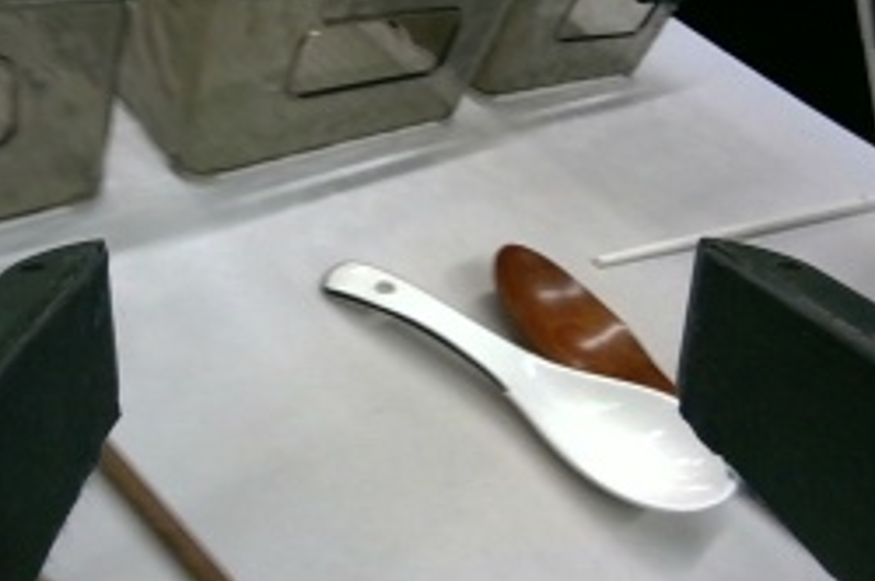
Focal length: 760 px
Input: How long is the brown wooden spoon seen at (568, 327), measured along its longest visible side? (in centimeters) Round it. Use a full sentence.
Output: Lengthwise, the brown wooden spoon seen at (568, 327) comes in at around 6 cm.
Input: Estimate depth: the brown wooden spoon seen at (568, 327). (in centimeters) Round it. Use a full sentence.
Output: Relative to the camera, the brown wooden spoon seen at (568, 327) sits at a depth of 25 cm.
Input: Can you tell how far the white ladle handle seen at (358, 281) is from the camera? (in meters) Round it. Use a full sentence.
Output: The camera sees the white ladle handle seen at (358, 281) at a depth of 0.25 m.
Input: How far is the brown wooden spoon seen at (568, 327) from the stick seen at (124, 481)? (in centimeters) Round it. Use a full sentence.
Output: The brown wooden spoon seen at (568, 327) and the stick seen at (124, 481) are 15 cm apart.
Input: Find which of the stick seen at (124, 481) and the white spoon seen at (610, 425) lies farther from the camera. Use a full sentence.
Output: Of the pair the stick seen at (124, 481) and the white spoon seen at (610, 425), the one farther out is the white spoon.
